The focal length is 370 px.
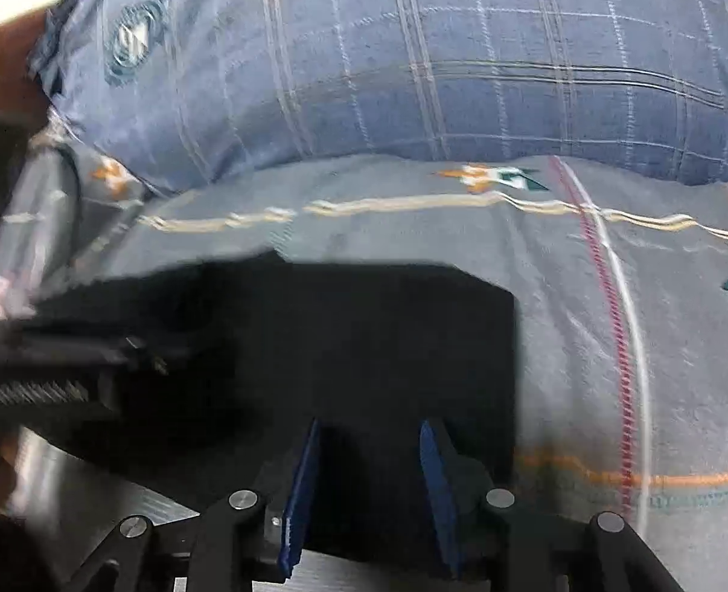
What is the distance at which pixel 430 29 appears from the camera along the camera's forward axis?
0.327 m

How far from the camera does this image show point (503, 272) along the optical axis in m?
0.211

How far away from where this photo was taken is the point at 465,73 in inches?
13.50

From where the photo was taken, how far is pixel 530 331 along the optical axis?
176 mm

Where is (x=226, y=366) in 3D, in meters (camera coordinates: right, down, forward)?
(-0.071, 0.036, 0.181)

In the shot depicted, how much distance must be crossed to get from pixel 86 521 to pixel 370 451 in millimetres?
178

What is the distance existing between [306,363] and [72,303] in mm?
245

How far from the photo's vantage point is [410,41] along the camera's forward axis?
33.9 centimetres

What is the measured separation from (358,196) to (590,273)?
0.199m

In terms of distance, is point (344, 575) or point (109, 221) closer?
point (344, 575)

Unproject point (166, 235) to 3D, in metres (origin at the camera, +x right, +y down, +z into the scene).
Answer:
(-0.208, -0.068, 0.354)

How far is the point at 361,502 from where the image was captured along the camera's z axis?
0.126m

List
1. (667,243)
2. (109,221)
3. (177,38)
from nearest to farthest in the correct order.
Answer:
1. (667,243)
2. (177,38)
3. (109,221)

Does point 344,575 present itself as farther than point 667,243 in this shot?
No

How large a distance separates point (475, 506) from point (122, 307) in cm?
26.0

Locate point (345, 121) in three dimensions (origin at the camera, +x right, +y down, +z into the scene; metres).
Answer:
(-0.021, -0.205, 0.402)

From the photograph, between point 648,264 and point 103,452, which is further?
point 648,264

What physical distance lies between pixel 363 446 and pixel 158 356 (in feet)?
0.293

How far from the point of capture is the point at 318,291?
20.3 cm

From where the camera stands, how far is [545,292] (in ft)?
0.635

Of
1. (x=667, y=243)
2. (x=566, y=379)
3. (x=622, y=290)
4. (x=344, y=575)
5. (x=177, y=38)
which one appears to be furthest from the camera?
(x=177, y=38)

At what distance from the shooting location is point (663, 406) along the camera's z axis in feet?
0.432

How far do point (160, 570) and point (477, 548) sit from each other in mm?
69
